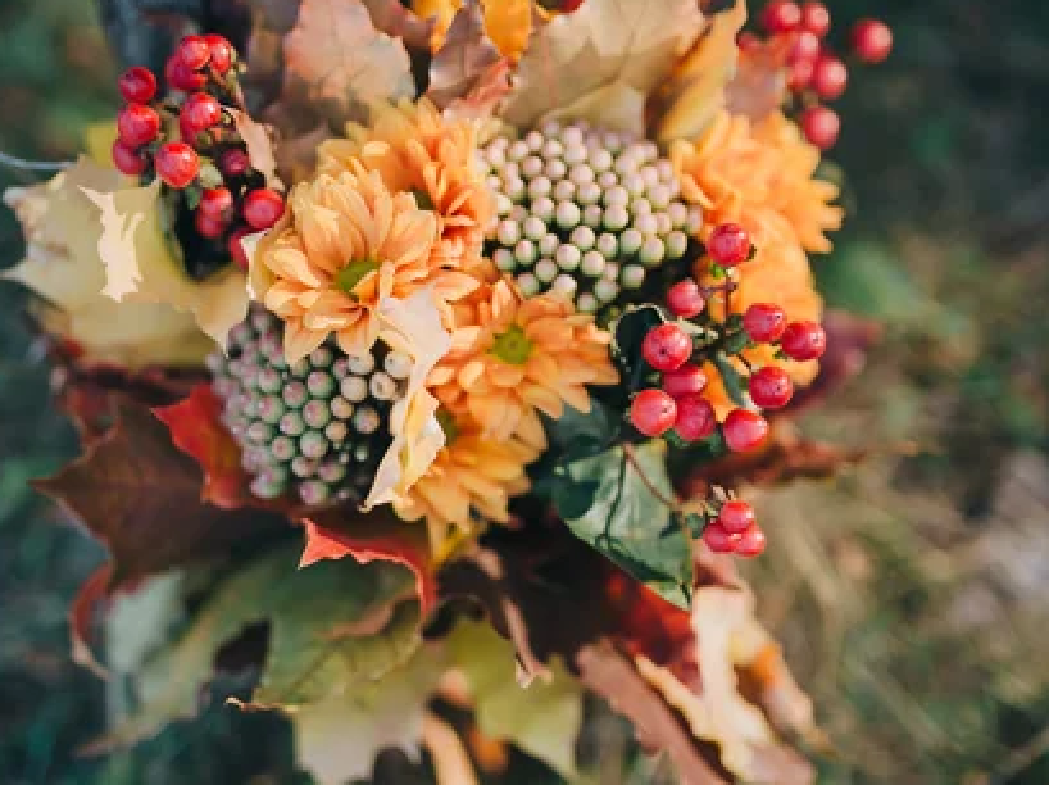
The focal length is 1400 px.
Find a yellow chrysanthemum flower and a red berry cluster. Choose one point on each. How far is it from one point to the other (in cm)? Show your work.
Yellow chrysanthemum flower: at (347, 260), depth ≈ 39.6 cm
Red berry cluster: at (196, 150), depth ≈ 40.5 cm
Offset across the image ≈ 5.5 cm
Depth offset = 40.5 − 39.6 = 0.9 cm
Straight-line distance = √(offset across the image² + depth offset²) = √(5.5² + 0.9²) = 5.6 cm
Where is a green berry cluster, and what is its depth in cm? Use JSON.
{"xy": [586, 211], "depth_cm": 41.3}
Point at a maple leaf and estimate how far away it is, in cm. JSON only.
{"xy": [288, 637], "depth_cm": 45.0}
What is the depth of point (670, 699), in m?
0.459
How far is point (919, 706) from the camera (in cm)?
65.8
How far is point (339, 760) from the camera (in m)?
0.475
